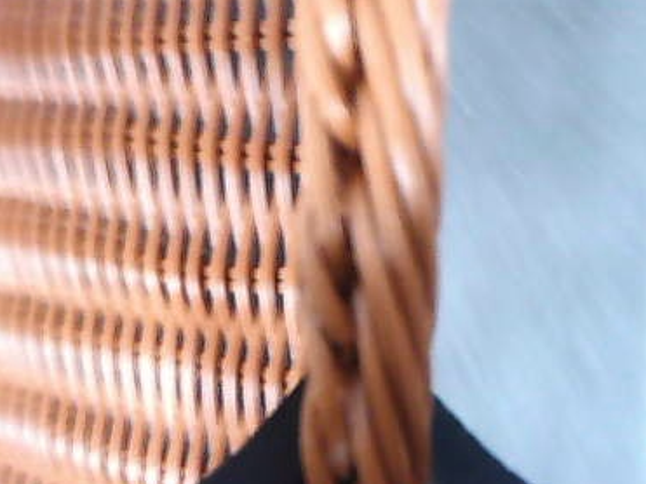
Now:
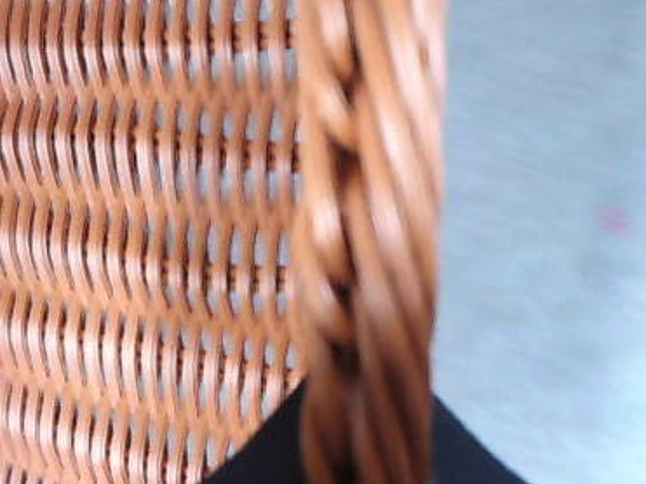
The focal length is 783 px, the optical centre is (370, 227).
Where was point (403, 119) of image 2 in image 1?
moved
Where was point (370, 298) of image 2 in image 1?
moved
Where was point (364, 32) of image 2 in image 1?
moved
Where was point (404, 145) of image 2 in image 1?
moved
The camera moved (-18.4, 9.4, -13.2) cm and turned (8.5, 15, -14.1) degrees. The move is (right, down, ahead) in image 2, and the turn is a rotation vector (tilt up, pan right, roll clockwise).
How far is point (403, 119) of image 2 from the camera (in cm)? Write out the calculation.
Same point in image 1: it moved, so can't triangulate
Depth by eye ≈ 7.9 cm
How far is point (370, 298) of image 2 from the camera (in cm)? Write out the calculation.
Same point in image 1: it moved, so can't triangulate
Depth by eye ≈ 8.2 cm
